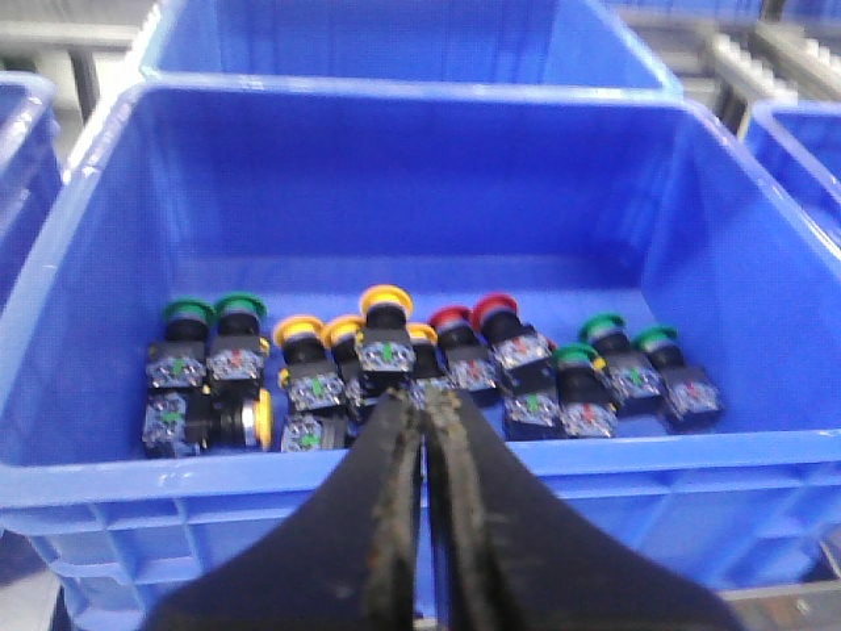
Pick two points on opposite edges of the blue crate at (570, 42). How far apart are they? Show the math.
True size ≈ 43.0 cm
Edge pixels: (146, 30), (647, 47)
Size in the image = sqrt((647 - 146)^2 + (47 - 30)^2) = 501 px
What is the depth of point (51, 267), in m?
0.303
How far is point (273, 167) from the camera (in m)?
0.496
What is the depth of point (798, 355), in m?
0.389
